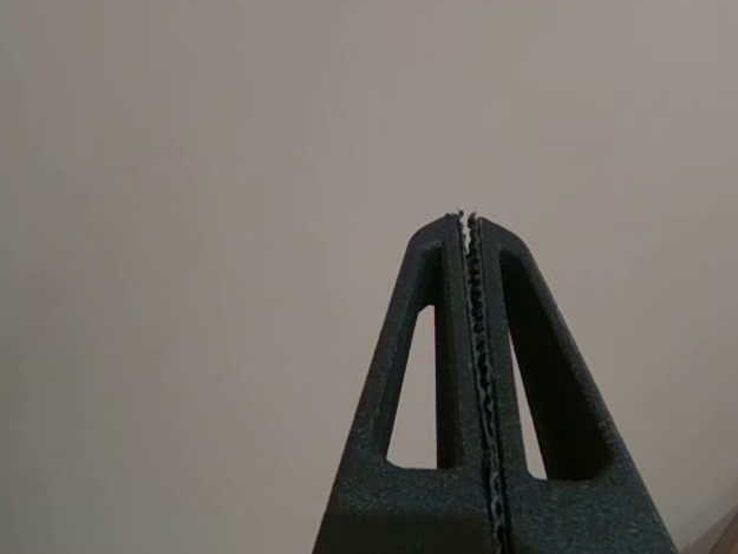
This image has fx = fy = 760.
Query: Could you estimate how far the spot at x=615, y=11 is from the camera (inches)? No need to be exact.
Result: 16
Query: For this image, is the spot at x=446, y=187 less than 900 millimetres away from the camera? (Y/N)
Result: Y.
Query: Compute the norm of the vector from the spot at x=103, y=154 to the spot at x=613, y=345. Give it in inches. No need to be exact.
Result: 16
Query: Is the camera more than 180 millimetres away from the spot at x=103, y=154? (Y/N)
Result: Y.
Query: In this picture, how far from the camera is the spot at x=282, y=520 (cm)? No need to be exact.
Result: 73
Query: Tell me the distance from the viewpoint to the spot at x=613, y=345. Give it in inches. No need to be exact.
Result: 23
